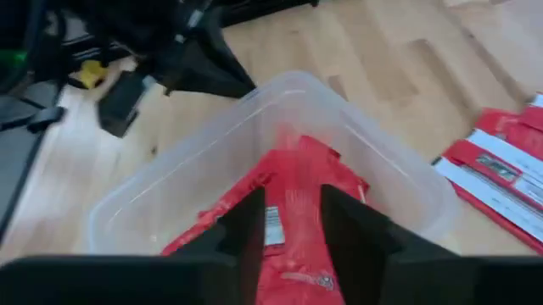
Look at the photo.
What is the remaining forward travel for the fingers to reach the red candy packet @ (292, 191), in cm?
12.2 centimeters
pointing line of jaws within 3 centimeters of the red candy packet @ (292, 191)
No
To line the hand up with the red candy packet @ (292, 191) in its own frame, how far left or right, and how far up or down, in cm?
0.8 centimeters to the right; 6.2 centimeters down
